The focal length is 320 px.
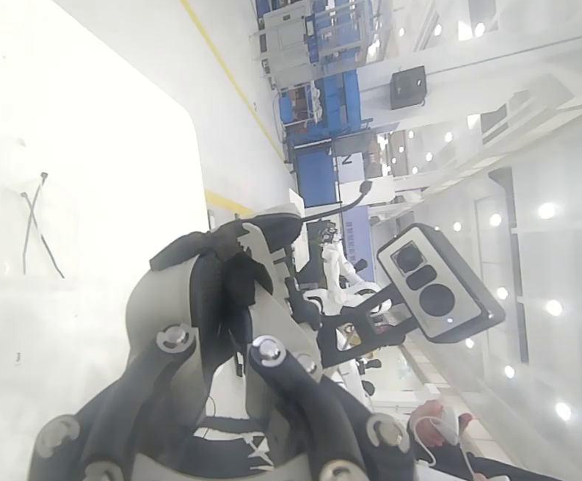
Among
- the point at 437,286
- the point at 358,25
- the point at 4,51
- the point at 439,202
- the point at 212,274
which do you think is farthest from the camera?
the point at 439,202

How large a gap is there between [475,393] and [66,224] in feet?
23.513

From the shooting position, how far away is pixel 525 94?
17.307ft

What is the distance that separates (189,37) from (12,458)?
3010 millimetres

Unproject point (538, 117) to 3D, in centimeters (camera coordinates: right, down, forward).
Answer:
(308.6, -153.9, 510.9)

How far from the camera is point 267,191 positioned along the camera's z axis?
4539mm

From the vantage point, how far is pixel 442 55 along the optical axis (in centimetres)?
524.7

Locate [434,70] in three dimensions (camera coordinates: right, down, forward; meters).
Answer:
(1.902, -2.346, 5.299)

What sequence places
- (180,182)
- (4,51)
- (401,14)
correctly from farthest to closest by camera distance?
(401,14) → (180,182) → (4,51)

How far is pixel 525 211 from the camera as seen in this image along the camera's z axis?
18.484 feet

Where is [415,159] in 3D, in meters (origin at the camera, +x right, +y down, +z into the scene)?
(2.220, -1.479, 6.959)

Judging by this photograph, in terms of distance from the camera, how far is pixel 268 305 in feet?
0.367

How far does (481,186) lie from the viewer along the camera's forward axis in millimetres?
6410

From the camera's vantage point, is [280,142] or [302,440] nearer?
[302,440]

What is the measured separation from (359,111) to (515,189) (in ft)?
8.672

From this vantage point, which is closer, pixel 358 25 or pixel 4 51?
pixel 4 51

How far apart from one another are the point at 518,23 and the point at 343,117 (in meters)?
2.333

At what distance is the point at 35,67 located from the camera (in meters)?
0.326

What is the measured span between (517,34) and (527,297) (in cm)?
355.2

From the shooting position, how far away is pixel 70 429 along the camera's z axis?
6.2 centimetres

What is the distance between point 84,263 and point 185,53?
2.622m

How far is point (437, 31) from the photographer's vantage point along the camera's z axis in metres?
5.938

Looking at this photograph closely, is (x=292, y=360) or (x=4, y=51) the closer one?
(x=292, y=360)
